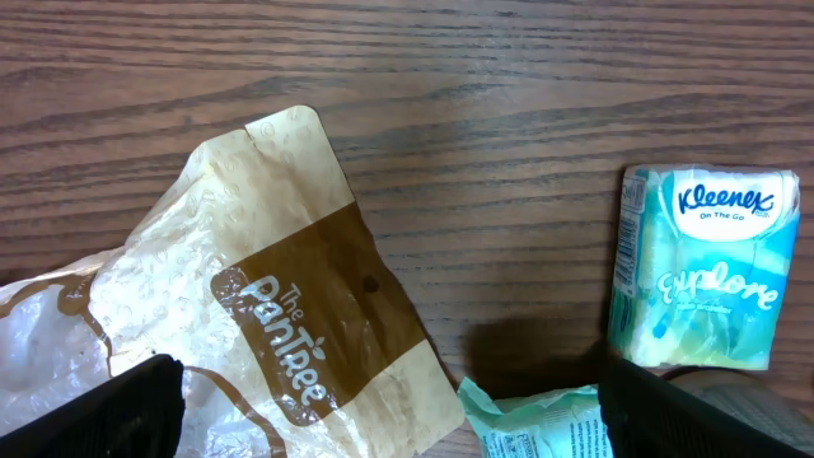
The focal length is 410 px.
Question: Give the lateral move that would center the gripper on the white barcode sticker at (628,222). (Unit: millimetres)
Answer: Around 86 millimetres right.

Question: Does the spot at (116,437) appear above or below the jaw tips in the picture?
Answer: In the picture, the spot at (116,437) is below the jaw tips.

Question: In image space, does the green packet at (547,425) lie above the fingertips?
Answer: No.

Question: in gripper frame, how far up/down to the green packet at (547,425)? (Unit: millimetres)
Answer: Shift 62 millimetres down.

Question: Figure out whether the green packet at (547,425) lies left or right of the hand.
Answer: I'd say right.

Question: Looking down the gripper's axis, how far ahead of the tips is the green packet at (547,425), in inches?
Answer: The green packet at (547,425): 1.5 inches.

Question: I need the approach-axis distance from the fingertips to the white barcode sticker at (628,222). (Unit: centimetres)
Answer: Around 7.2 centimetres to go.

